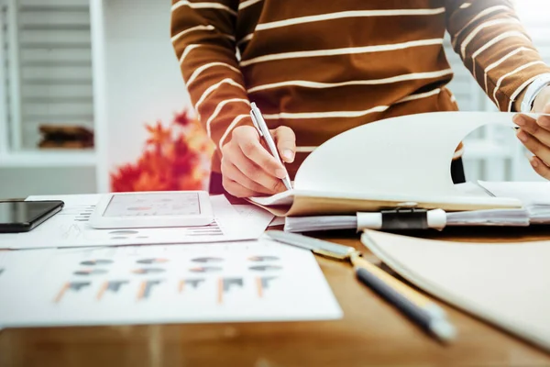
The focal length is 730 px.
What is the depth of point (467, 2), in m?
1.31
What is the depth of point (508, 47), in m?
1.20
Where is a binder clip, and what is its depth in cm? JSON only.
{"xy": [404, 218], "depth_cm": 86.0}
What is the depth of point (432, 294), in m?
0.68
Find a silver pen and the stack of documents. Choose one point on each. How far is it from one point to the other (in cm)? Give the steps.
Silver pen: pixel (268, 139), depth ~ 97.4 cm
Stack of documents: pixel (451, 221), depth ~ 86.2 cm
Offset in the image plane ~ 24.0 cm
Depth offset = 97.4 - 86.2 = 11.2 cm
Distance = sqrt(offset in the image plane**2 + depth offset**2) = sqrt(24.0**2 + 11.2**2) = 26.5 cm
